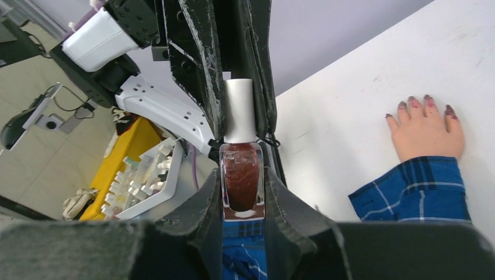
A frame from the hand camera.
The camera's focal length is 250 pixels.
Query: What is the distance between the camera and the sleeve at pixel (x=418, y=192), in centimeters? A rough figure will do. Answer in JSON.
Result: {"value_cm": 30}
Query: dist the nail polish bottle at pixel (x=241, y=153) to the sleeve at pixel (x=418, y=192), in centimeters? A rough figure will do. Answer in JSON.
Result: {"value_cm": 28}
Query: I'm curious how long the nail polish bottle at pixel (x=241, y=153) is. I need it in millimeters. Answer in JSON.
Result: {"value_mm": 60}
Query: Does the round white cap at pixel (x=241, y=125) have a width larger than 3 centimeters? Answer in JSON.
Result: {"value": false}
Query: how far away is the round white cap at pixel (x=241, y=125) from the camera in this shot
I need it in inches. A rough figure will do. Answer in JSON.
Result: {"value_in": 5}
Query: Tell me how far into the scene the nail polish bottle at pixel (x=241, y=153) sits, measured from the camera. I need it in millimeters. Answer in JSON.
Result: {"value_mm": 114}
